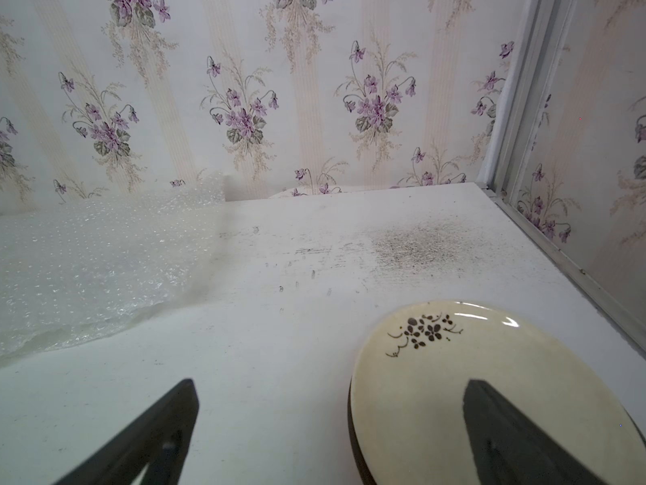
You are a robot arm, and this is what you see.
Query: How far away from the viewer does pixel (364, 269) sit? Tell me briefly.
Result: The photo places pixel (364, 269) at a depth of 12.4 inches.
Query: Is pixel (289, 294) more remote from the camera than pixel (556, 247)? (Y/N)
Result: N
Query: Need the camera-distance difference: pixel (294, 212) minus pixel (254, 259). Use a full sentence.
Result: The camera's distance to pixel (294, 212) is greater than its distance to pixel (254, 259) by 3.2 inches.
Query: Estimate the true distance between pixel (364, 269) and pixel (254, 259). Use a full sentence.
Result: A string stretched from pixel (364, 269) to pixel (254, 259) would measure 5.5 inches.
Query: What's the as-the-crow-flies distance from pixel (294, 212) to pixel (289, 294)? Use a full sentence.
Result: Measured in 3D, the distance from pixel (294, 212) to pixel (289, 294) is 6.6 inches.
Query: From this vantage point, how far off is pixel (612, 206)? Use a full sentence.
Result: Seen from the camera, pixel (612, 206) lies at a depth of 11.6 inches.
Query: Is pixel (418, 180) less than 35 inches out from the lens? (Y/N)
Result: Y
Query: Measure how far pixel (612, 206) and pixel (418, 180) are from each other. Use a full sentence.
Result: The direct distance between pixel (612, 206) and pixel (418, 180) works out to 10.2 inches.
